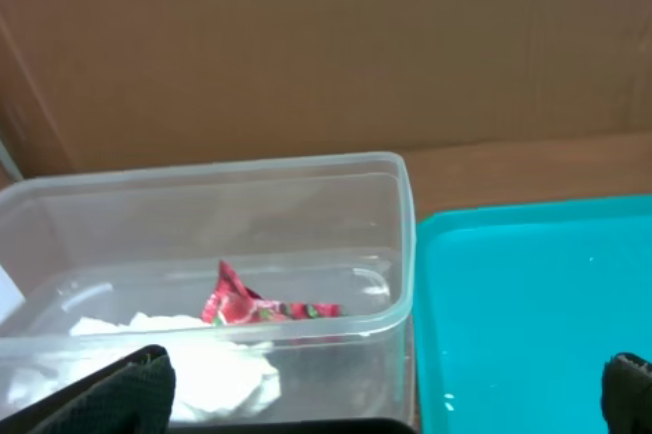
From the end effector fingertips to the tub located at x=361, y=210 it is twenty-eight centimetres.
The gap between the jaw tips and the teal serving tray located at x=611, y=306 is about twenty-nine centimetres.
